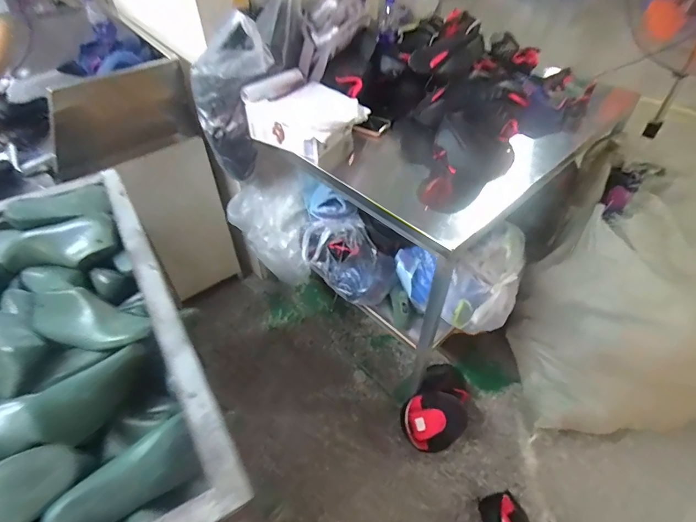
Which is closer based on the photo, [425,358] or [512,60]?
[425,358]

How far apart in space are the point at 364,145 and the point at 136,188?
27.34 inches

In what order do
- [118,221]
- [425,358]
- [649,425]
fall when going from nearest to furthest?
[118,221] < [425,358] < [649,425]

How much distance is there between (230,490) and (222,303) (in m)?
1.242

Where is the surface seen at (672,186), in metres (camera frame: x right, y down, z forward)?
(0.970, -0.221, 1.218)

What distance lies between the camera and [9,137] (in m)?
1.151

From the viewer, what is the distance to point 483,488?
3.975 feet

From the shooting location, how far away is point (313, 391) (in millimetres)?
1402

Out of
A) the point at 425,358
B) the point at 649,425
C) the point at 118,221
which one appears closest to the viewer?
the point at 118,221

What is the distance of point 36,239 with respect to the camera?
0.773 metres

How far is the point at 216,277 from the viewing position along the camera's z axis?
5.450ft

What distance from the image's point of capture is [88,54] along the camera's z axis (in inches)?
49.29

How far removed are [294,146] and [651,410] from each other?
1.316 m

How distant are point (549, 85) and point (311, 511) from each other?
1.421 meters

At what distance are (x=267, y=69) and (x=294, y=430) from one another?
1.061 metres

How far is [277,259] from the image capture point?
136.3 cm

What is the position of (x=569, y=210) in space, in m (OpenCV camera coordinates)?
(0.703, -0.162, 1.292)

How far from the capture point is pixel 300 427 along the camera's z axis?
1321 millimetres

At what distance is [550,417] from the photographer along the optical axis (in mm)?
1208

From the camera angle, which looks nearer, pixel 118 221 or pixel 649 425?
pixel 118 221

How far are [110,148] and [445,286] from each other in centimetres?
105.0

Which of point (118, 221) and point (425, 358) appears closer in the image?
point (118, 221)

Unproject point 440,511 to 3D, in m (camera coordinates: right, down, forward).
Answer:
(0.263, 0.714, 1.163)
